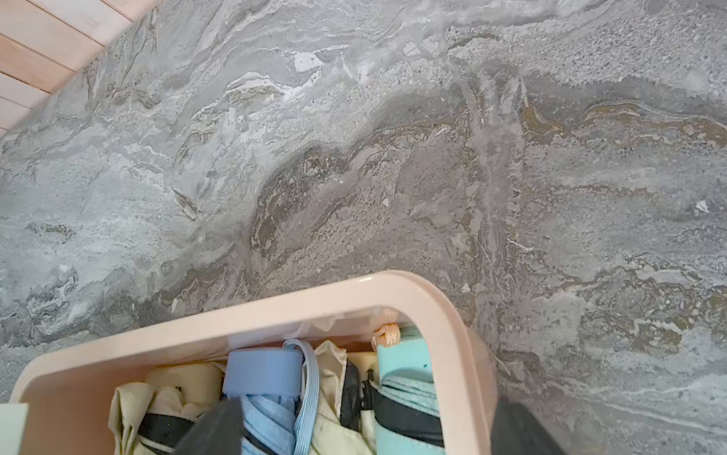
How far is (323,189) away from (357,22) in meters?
0.15

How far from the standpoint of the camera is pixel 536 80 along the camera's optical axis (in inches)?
12.09

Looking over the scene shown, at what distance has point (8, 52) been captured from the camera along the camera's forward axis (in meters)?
0.61

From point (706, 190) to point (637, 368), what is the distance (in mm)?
102

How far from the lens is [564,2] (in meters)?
0.30

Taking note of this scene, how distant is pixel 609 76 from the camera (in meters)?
0.28

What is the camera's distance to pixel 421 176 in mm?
341

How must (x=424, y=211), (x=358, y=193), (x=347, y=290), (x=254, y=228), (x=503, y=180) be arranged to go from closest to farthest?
(x=347, y=290) < (x=503, y=180) < (x=424, y=211) < (x=358, y=193) < (x=254, y=228)

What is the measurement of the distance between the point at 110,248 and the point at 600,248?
50.5 centimetres

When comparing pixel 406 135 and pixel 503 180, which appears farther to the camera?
pixel 406 135

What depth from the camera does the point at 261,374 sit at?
0.851 feet

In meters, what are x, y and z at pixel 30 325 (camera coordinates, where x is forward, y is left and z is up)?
(0.579, 0.415, -0.110)

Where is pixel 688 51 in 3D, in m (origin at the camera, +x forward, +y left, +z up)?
(0.263, -0.203, 0.102)

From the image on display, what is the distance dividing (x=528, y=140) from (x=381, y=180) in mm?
116

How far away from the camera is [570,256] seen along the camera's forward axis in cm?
28.1

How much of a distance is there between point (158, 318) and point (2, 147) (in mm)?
507

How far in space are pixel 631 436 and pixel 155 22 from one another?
25.02 inches

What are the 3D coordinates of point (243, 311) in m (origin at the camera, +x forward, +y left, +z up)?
(0.217, 0.057, -0.035)

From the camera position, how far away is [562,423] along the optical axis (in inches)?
10.70

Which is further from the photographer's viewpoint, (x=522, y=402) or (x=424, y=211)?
(x=424, y=211)

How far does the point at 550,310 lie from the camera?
0.28m

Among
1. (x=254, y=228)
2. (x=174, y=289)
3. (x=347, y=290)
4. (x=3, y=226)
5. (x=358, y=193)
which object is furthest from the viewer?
(x=3, y=226)

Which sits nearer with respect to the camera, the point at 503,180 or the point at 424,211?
the point at 503,180
